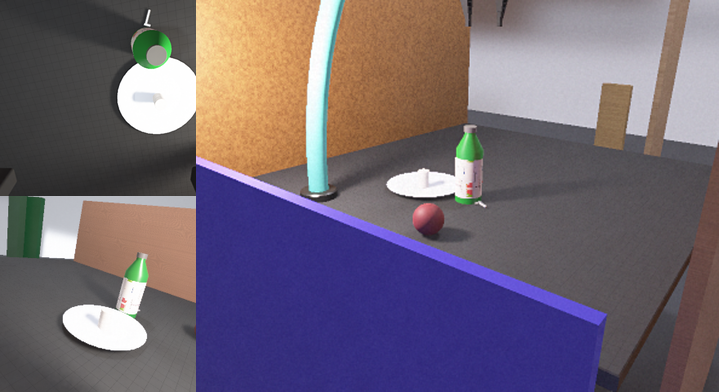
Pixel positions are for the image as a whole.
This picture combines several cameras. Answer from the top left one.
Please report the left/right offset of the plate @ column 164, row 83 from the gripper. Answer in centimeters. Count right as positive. +11.7
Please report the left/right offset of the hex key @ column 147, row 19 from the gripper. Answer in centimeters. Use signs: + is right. +6.9
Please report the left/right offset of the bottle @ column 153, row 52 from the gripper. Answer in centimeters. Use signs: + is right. +5.8
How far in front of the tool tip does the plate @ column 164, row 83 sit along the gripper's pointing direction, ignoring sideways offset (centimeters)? 40.4
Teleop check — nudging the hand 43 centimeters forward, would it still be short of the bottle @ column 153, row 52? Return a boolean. False
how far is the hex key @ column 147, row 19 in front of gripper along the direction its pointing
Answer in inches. 16.0
